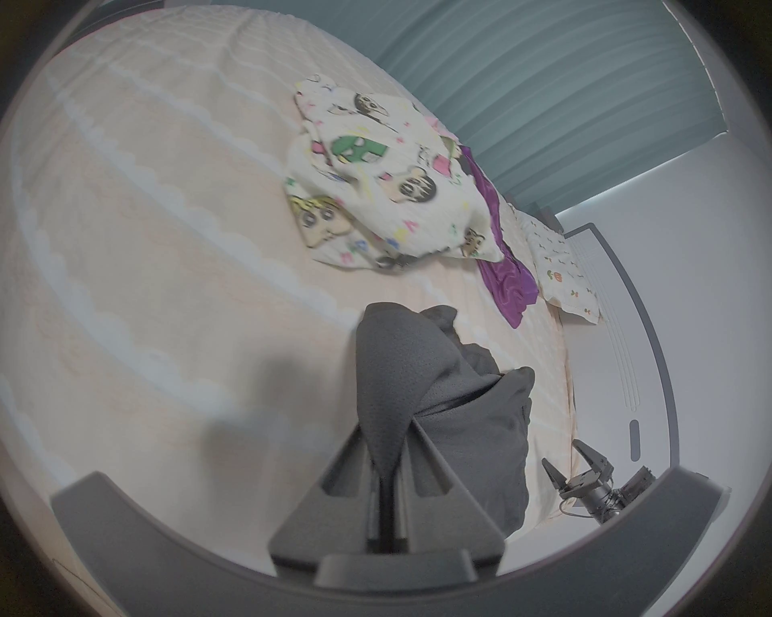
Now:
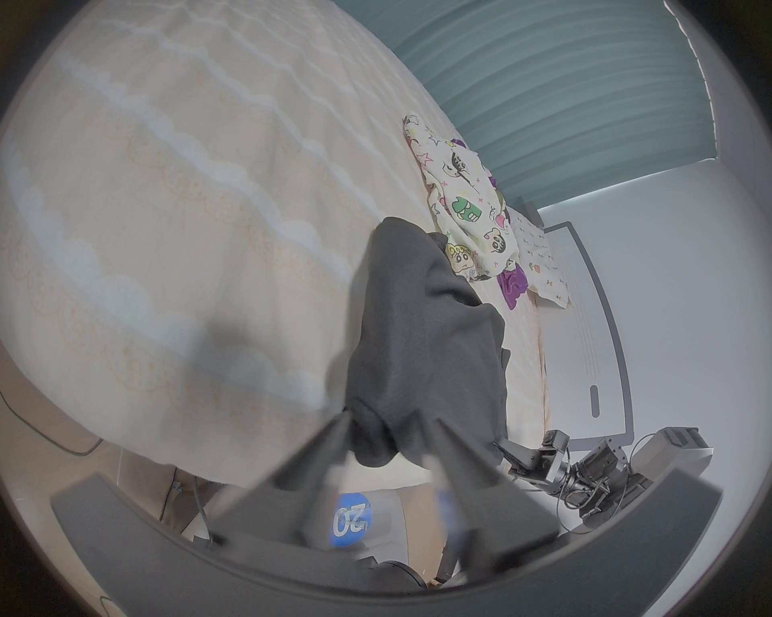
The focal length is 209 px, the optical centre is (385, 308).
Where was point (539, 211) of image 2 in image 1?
[557, 216]
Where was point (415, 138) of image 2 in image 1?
[299, 91]
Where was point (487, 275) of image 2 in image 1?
[405, 253]
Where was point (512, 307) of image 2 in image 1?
[515, 324]
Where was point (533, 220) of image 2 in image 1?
[551, 225]
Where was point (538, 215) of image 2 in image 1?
[556, 219]
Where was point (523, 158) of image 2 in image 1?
[532, 158]
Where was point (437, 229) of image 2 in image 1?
[288, 183]
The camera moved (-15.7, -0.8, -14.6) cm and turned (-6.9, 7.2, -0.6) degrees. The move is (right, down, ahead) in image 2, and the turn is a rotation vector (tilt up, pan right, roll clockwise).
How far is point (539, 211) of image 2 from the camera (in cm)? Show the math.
Match in image 1: (557, 216)
Lens distortion: too large to triangulate
Estimated depth ≈ 140.8 cm
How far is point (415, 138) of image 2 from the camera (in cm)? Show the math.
Match in image 1: (299, 91)
Lens distortion: too large to triangulate
Estimated depth ≈ 26.1 cm
